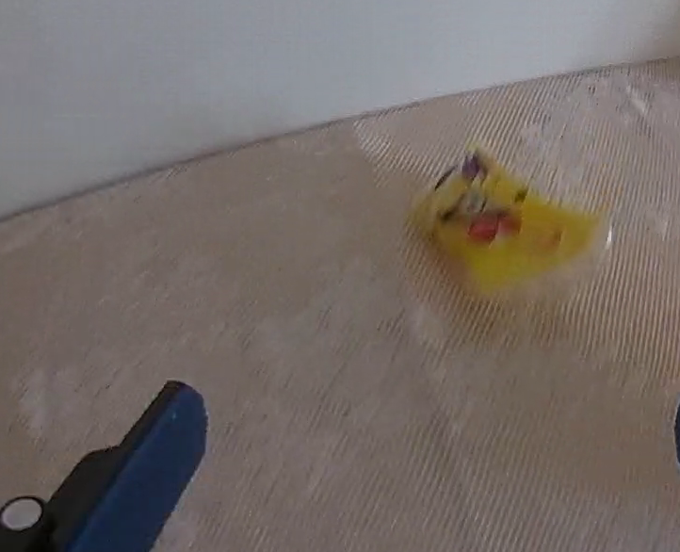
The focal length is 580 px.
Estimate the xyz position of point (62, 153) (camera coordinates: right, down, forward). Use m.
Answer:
(-0.122, -0.050, 0.228)

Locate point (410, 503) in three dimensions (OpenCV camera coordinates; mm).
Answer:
(21, 76, 183)

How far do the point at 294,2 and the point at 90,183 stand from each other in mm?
122

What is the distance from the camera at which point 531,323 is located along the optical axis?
215 mm

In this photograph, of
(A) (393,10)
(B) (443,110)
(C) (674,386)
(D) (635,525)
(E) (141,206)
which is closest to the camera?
(D) (635,525)

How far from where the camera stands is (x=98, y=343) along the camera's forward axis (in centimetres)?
21.4

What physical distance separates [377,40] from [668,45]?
0.187 meters

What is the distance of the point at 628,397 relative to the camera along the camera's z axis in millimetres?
197

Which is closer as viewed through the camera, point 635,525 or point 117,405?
point 635,525

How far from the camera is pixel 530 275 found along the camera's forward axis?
204mm

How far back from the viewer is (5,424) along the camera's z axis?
0.197 metres

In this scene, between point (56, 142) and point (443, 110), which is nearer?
point (56, 142)

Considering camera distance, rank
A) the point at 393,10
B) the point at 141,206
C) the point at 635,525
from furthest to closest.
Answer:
the point at 141,206 > the point at 393,10 > the point at 635,525

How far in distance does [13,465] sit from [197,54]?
0.174 meters

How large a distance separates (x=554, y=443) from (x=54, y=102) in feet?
0.758

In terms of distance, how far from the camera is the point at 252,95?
0.787 feet

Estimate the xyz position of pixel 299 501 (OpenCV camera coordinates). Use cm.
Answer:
(-1.5, 7.5, 18.5)

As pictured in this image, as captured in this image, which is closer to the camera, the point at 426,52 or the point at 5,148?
the point at 5,148

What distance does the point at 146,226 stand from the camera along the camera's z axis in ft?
0.790

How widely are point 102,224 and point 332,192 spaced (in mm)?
104

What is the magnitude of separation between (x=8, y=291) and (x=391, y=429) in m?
0.172

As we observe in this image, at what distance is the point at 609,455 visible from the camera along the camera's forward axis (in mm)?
187

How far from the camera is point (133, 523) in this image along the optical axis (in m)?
0.085
